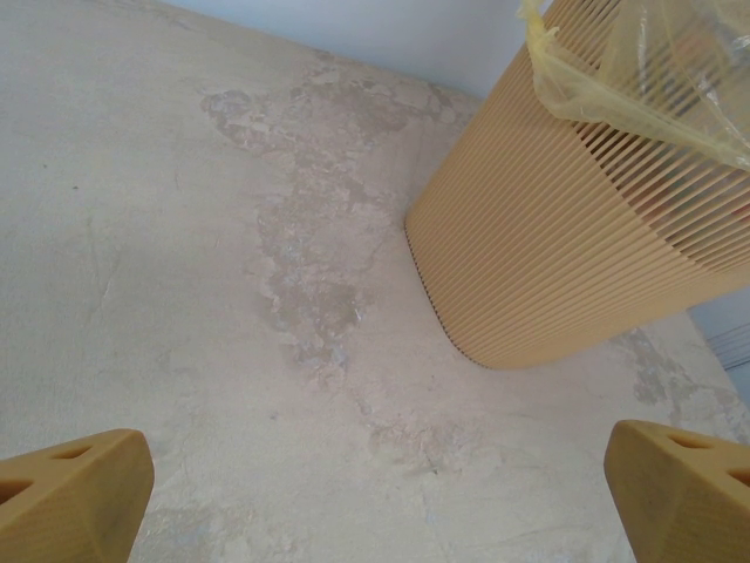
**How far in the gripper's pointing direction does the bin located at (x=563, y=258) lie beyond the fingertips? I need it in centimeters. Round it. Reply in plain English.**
About 21 cm, forward only.

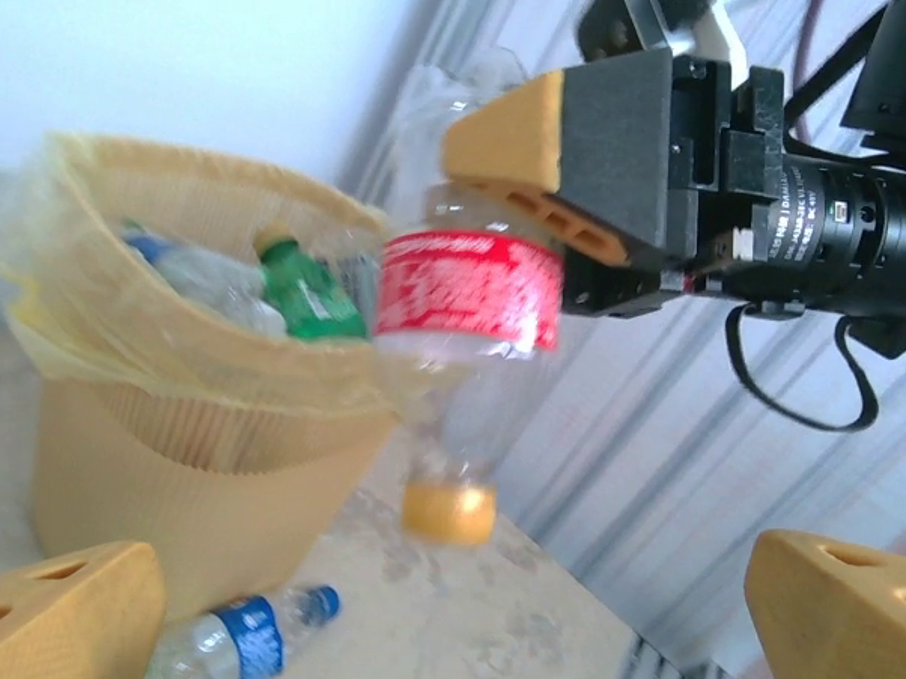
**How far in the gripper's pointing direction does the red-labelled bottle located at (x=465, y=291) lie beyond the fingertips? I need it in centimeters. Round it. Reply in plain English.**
About 9 cm, forward only.

